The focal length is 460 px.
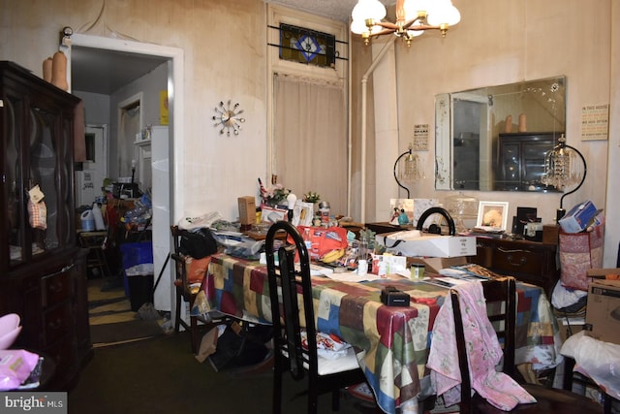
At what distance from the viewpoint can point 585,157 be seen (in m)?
3.43

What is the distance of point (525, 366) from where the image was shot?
2.27 m

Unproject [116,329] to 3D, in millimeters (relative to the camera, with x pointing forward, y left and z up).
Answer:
(4215, 1762, -1113)

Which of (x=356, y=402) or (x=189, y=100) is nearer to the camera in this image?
(x=356, y=402)

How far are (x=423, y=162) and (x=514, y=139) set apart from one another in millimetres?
980

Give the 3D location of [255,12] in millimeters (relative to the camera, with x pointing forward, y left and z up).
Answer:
(4586, 543, 1931)

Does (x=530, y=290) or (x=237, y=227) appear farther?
(x=237, y=227)

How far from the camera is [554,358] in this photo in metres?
2.23

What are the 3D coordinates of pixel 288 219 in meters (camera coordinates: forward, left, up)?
(4.23, 0.20, -0.12)

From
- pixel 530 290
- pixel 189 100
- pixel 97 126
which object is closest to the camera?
pixel 530 290

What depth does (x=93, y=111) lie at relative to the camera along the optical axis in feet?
24.8

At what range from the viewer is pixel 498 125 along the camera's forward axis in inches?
157

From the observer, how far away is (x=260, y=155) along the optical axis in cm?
467

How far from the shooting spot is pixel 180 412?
2.69 meters

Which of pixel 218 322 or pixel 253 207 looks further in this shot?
pixel 253 207

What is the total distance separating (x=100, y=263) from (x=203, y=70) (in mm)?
3438

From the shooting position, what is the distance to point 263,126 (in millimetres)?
4680

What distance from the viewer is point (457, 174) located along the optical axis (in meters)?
4.36

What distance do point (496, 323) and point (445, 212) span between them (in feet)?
3.22

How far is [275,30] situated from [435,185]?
2.27 m

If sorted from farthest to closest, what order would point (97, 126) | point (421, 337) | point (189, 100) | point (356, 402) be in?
point (97, 126) → point (189, 100) → point (356, 402) → point (421, 337)

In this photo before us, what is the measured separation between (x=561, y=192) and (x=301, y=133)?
2.60 meters

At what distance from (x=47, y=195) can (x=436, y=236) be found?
241 cm
